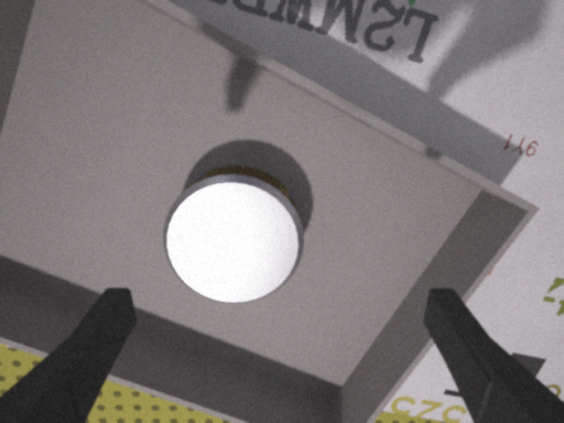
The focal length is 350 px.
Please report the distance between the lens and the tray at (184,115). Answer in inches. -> 8.5 inches
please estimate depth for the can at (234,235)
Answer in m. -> 0.205 metres
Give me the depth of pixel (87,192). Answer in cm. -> 22.9 centimetres
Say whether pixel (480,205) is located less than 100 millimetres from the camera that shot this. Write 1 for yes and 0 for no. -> 0
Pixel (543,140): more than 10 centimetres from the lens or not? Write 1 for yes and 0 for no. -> 1
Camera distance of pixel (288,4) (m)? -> 0.201 metres
